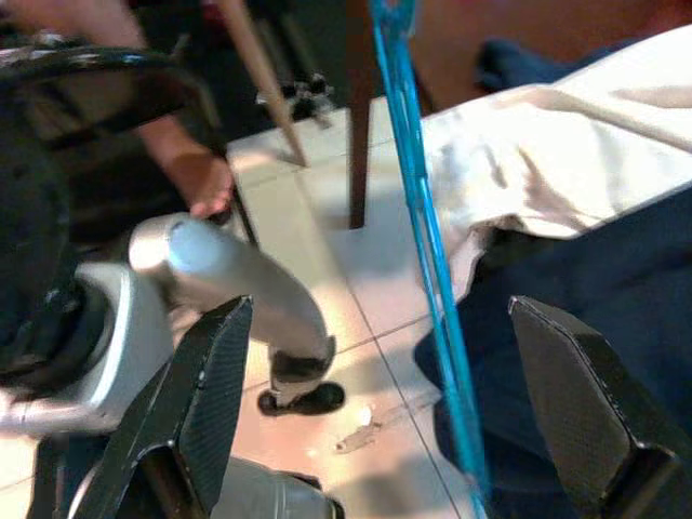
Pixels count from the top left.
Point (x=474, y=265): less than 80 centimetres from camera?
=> yes
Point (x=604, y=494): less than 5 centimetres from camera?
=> no
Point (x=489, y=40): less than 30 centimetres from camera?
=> no
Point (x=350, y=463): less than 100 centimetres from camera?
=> yes
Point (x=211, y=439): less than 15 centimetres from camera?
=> yes
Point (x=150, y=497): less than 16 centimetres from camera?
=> yes
